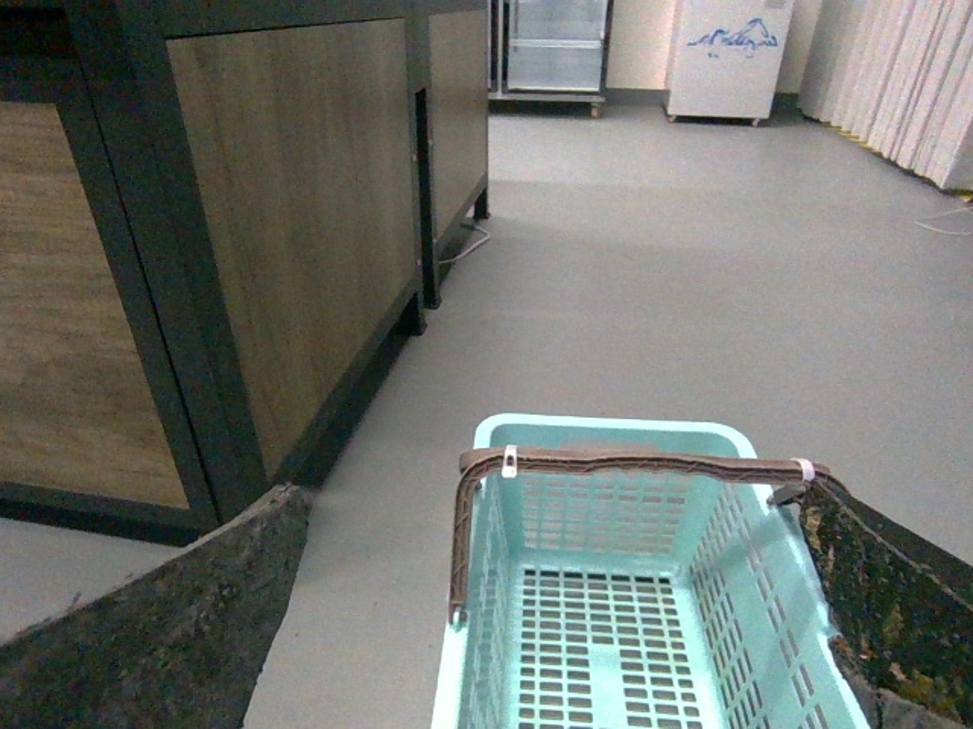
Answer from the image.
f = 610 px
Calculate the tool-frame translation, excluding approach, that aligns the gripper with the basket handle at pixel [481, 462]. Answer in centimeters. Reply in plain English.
The sideways and vertical offset from the gripper's axis to the basket handle at pixel [481, 462] is 1.3 cm left and 20.9 cm down.
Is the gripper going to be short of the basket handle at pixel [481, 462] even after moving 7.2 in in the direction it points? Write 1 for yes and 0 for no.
1
